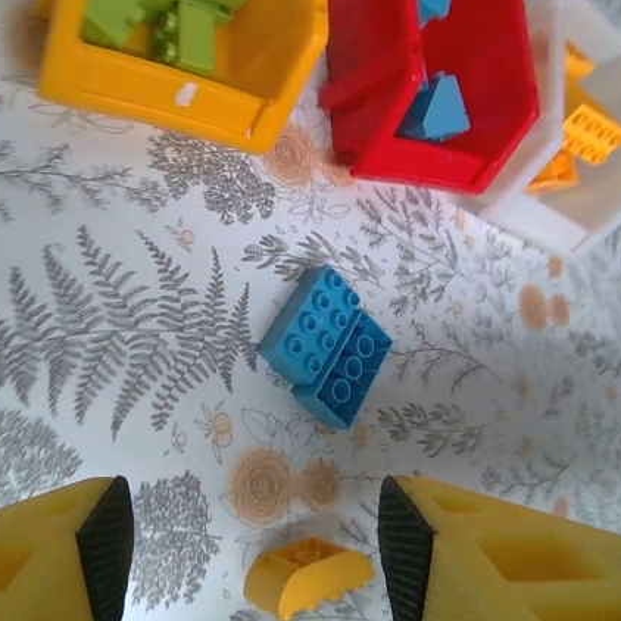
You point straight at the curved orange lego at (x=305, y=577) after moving 3 cm to the right and 18 cm down.
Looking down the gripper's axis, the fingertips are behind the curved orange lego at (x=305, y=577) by 12 cm.
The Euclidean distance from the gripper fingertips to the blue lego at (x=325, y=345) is 23 cm.
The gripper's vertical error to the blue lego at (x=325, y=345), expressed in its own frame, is 9 cm down.
